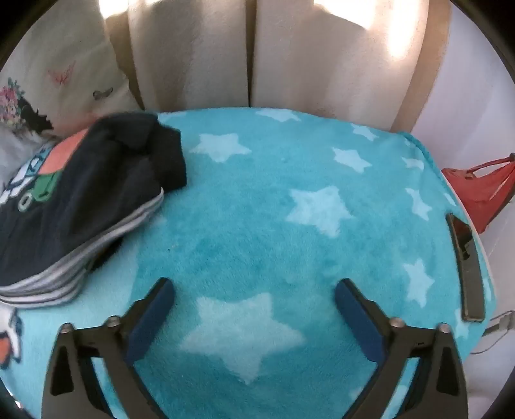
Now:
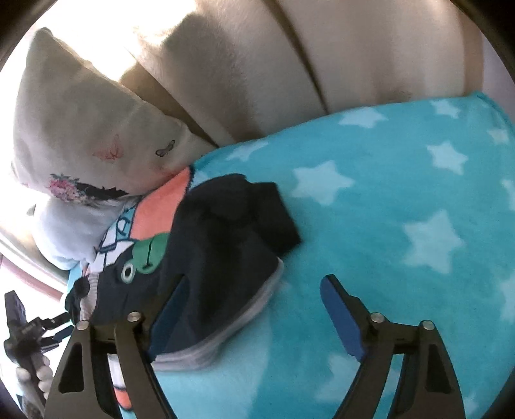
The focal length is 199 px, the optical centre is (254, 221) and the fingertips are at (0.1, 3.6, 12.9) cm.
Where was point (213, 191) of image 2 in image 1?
[125, 121]
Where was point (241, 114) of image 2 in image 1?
[176, 89]
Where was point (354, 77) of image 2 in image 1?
[287, 86]
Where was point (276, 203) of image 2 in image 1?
[175, 144]
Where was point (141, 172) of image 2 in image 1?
[72, 109]
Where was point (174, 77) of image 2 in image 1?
[143, 36]
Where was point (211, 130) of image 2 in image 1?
[145, 94]
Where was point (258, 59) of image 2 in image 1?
[213, 45]
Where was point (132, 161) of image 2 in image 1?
[71, 93]
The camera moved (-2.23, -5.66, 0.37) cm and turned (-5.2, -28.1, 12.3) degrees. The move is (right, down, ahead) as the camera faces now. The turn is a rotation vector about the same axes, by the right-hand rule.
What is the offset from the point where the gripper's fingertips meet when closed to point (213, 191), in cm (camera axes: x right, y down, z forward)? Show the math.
Match in image 1: (125, 121)
Lens distortion: too large to triangulate
Estimated depth ≈ 15.4 cm
Right of the camera = (x − centre x) × depth ÷ focal length = (213 − 254) × 15.4 ÷ 199 = -3.2 cm
Down from the camera = (y − centre y) × depth ÷ focal length = (191 − 221) × 15.4 ÷ 199 = -2.3 cm
Offset = (right, down, depth) − fingertips = (-3.2, -2.3, 15.4) − (0.1, 3.6, 12.9) = (-3.3, -5.9, 2.5) cm
Is that point where the fingertips would close? no
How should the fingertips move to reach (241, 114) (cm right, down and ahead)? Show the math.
Match in image 1: (176, 89)
Lens distortion: too large to triangulate
Estimated depth ≈ 24.4 cm
Right of the camera ≈ -1.7 cm
Down from the camera ≈ -14.7 cm
Offset = (right, down, depth) − fingertips = (-1.7, -14.7, 24.4) − (0.1, 3.6, 12.9) = (-1.8, -18.3, 11.5) cm
Is that point where the fingertips would close? no
